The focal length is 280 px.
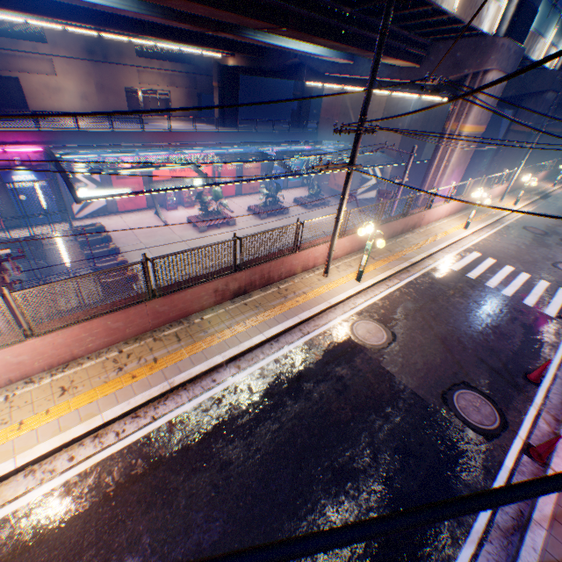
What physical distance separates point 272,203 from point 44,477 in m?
28.8

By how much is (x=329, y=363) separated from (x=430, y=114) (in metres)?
35.1

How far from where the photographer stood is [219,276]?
8289 millimetres

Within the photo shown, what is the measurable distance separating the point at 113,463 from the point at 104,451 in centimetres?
32

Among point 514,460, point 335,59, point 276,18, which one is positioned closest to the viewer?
point 514,460

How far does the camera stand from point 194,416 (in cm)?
620

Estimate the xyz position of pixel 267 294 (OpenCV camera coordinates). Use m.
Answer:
(-0.47, 0.47, 9.70)

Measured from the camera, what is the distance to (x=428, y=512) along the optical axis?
705 mm

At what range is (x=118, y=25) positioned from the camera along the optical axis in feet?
66.4

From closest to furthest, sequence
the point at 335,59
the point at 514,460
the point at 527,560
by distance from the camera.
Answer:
the point at 527,560 → the point at 514,460 → the point at 335,59

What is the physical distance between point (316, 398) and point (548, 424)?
580 centimetres

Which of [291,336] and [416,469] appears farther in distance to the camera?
[291,336]

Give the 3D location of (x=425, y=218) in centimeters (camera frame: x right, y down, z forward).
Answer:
(835, -363, 1623)

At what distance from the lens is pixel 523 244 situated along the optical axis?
16594mm

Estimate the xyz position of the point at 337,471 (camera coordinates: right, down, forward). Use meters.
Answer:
(1.13, 3.81, 5.60)

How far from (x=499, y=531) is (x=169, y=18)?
21.0 metres

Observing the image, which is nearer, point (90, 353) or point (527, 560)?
point (527, 560)

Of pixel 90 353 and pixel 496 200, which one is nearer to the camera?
pixel 90 353

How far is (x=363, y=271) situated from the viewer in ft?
34.9

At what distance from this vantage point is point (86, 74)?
35.8 metres

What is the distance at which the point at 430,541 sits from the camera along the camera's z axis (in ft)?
16.0

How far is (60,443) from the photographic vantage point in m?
5.30

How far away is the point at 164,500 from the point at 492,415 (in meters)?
7.62
